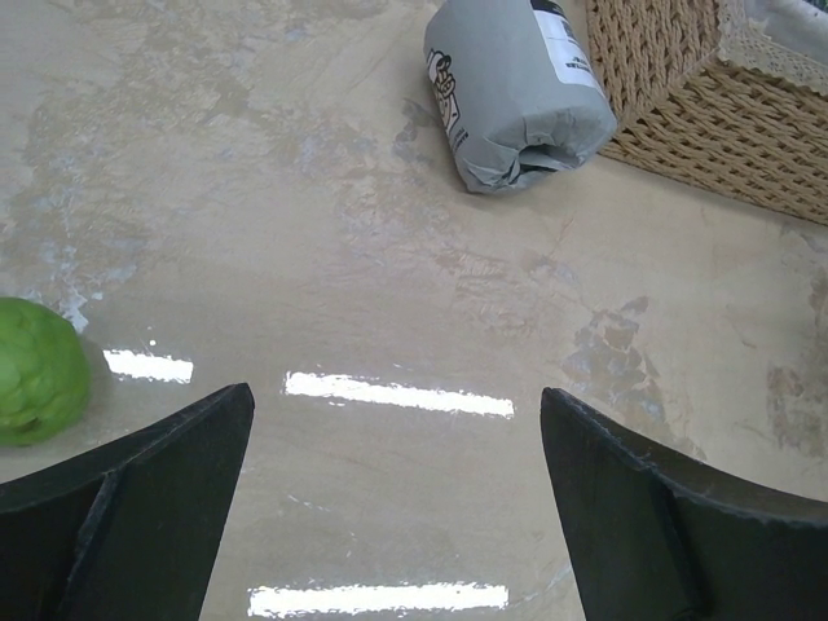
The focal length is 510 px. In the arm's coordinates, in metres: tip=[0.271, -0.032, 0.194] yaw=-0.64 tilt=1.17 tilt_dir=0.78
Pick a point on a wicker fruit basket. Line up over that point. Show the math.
Wicker fruit basket: at (722, 126)
Where the gripper would land: (308, 435)
Offset right in the picture ~ 0.308 m
Offset up in the picture ~ 0.249 m
Picture right, in the arm's axes = (cos(yaw), sin(yaw)) = (cos(-0.64), sin(-0.64)) = (0.802, -0.597)
Picture up, in the arm's axes = (-sin(yaw), cos(yaw)) = (0.597, 0.802)
Move = offset right * picture right + offset up * picture up = 0.308 * (0.802, -0.597) + 0.249 * (0.597, 0.802) = (0.396, 0.016) m
Target = tip + move = (0.271, -0.032) + (0.396, 0.016) = (0.667, -0.016) m
Length of the move = sqrt(0.396**2 + 0.016**2) = 0.396 m
Lined up before the move (within 0.02 m)? 0.396 >= 0.02, so no
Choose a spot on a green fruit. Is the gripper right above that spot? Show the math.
Green fruit: at (44, 368)
Where the gripper would land: (308, 435)
Offset right in the picture ~ -0.126 m
Offset up in the picture ~ 0.022 m
Picture right, in the arm's axes = (cos(yaw), sin(yaw)) = (cos(-0.64), sin(-0.64)) = (0.802, -0.597)
Picture up, in the arm's axes = (-sin(yaw), cos(yaw)) = (0.597, 0.802)
Move = offset right * picture right + offset up * picture up = -0.126 * (0.802, -0.597) + 0.022 * (0.597, 0.802) = (-0.088, 0.093) m
Target = tip + move = (0.271, -0.032) + (-0.088, 0.093) = (0.183, 0.061) m
Length of the move = sqrt((-0.088)**2 + 0.093**2) = 0.128 m
Lined up (within 0.02 m)? 0.128 >= 0.02, so no
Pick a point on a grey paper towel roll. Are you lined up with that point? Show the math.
Grey paper towel roll: at (527, 115)
Where the gripper would land: (308, 435)
Offset right in the picture ~ 0.111 m
Offset up in the picture ~ 0.195 m
Picture right, in the arm's axes = (cos(yaw), sin(yaw)) = (cos(-0.64), sin(-0.64)) = (0.802, -0.597)
Picture up, in the arm's axes = (-sin(yaw), cos(yaw)) = (0.597, 0.802)
Move = offset right * picture right + offset up * picture up = 0.111 * (0.802, -0.597) + 0.195 * (0.597, 0.802) = (0.205, 0.090) m
Target = tip + move = (0.271, -0.032) + (0.205, 0.090) = (0.476, 0.058) m
Length of the move = sqrt(0.205**2 + 0.090**2) = 0.224 m
Lined up (within 0.02 m)? 0.224 >= 0.02, so no
